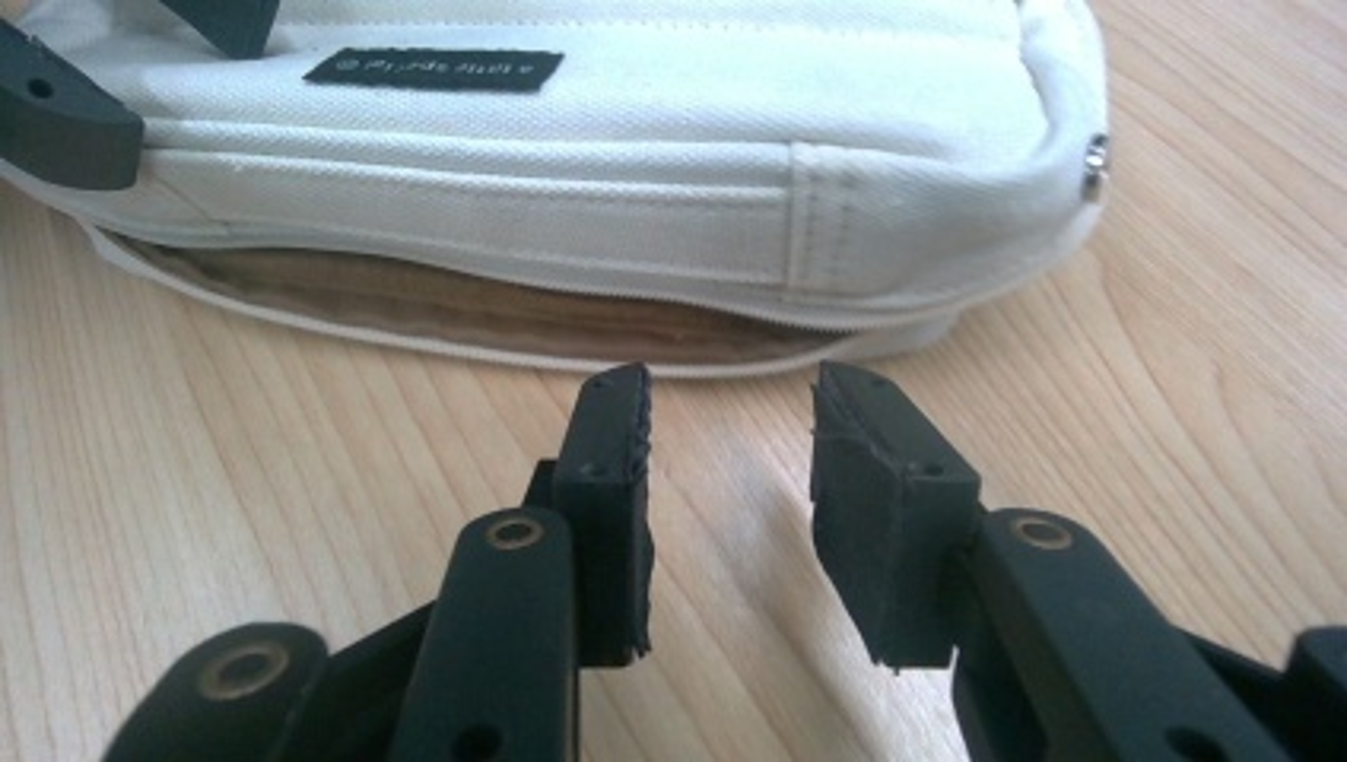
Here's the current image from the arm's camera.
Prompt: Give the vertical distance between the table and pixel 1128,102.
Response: It's 0.0 centimetres up.

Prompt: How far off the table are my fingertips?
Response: The drop is 2.3 centimetres.

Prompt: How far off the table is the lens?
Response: The camera is at 12.8 centimetres.

